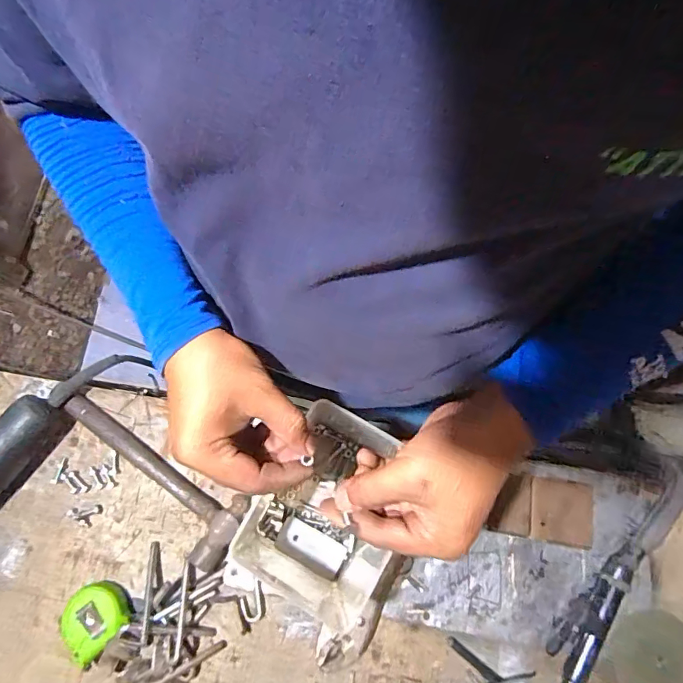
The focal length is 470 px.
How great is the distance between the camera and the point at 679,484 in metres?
0.602

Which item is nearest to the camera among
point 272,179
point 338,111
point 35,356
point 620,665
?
point 338,111

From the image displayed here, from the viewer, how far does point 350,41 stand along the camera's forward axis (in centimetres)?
15.2

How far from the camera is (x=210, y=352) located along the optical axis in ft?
1.047

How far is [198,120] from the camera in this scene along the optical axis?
191mm

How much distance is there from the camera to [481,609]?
0.552 meters

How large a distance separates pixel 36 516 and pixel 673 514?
28.85 inches

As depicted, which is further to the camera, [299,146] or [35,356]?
[35,356]

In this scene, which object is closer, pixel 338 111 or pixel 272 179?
pixel 338 111

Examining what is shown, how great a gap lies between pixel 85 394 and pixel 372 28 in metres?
0.556

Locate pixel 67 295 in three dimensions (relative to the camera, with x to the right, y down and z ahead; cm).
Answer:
(-89.2, -15.1, 141.2)

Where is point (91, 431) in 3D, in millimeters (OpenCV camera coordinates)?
(-314, 112, 554)

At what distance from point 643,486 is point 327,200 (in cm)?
58.3

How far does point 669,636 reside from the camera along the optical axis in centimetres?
56.6

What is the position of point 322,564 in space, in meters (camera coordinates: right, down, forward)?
(-0.026, 0.248, 0.533)

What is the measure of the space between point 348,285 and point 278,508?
36.2 centimetres

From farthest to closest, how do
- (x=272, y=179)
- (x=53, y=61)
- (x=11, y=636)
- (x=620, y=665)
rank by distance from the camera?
(x=620, y=665), (x=11, y=636), (x=53, y=61), (x=272, y=179)

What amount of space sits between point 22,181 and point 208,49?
1.686 meters

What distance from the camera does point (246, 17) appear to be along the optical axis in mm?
153

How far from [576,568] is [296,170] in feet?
1.890

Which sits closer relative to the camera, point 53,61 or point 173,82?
point 173,82

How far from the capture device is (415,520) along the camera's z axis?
0.332 m

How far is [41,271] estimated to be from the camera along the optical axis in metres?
1.414
